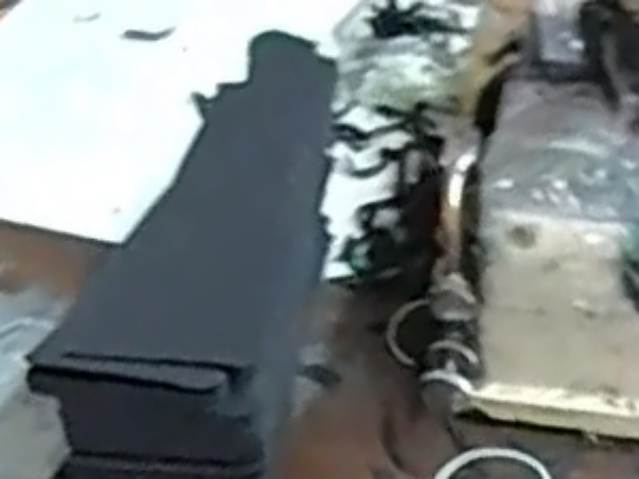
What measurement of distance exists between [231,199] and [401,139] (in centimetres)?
27.8

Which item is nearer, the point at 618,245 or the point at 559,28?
the point at 618,245

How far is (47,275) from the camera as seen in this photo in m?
0.765

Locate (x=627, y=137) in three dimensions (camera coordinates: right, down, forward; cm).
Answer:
(14.1, -4.7, 60.1)

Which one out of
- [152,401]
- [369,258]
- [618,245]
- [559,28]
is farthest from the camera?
[369,258]

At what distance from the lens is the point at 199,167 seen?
65.0 cm

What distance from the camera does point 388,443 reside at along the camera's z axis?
0.656 metres

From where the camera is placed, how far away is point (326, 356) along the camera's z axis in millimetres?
709

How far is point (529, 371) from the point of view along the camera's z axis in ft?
2.103

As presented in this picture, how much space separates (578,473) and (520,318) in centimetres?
8.2

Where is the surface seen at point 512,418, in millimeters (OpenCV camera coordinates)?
(95, 88, 643)

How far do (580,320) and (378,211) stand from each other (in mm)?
218

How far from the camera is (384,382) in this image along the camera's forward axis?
69.3 cm

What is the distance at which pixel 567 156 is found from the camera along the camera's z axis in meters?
0.599

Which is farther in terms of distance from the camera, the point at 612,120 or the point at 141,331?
the point at 612,120

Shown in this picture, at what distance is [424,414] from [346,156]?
0.807 ft

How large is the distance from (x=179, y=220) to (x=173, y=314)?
0.231 feet

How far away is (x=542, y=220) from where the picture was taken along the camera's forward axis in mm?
592

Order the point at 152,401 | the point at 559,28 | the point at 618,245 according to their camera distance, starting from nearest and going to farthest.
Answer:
1. the point at 152,401
2. the point at 618,245
3. the point at 559,28

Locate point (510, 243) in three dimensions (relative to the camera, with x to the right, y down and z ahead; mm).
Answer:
(89, 2, 611)

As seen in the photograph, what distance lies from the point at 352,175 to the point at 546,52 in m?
0.205

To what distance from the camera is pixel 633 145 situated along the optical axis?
0.592 meters
